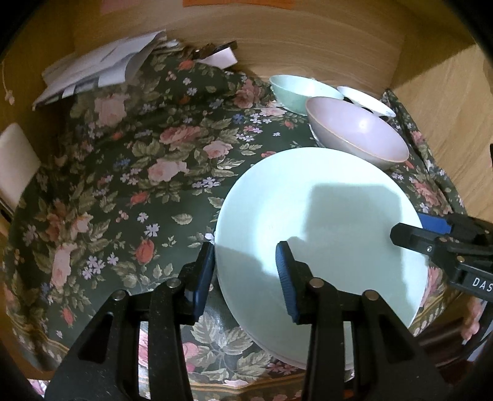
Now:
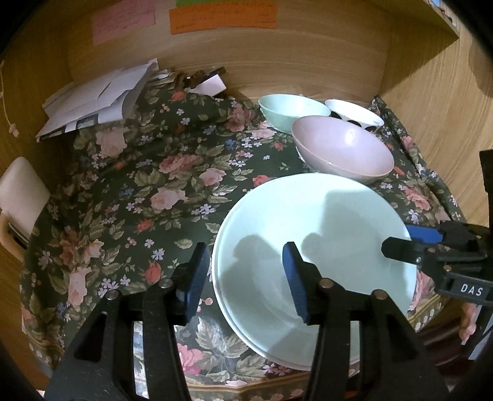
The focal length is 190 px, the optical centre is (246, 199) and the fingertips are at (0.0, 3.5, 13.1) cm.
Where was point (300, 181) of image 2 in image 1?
[313, 155]
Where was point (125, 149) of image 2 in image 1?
[124, 118]
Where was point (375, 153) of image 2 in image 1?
[389, 140]
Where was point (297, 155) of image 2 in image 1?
[310, 134]
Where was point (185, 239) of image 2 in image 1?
[184, 215]
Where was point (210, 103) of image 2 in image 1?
[219, 75]
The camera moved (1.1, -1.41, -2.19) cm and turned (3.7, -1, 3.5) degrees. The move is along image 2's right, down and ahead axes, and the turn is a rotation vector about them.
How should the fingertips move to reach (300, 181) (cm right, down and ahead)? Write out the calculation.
Same point in image 1: (313, 155)
Lens distortion: too large to triangulate
Depth ~ 18.3 cm
Right of the camera ~ 5.4 cm
Down from the camera ~ -1.7 cm
Offset = (right, down, depth) - fingertips = (5.4, -1.7, 18.3) - (0.0, 3.5, 13.1) = (5.4, -5.2, 5.2) cm
Between the fingers? no
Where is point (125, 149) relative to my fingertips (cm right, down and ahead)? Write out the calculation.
Same point in image 1: (124, 118)
Lens distortion: too large to triangulate
Depth ~ 25.5 cm
Right of the camera ~ -19.7 cm
Down from the camera ~ -8.0 cm
Offset = (right, down, depth) - fingertips = (-19.7, -8.0, 25.5) - (0.0, 3.5, 13.1) = (-19.7, -11.5, 12.4) cm
Between the fingers? no
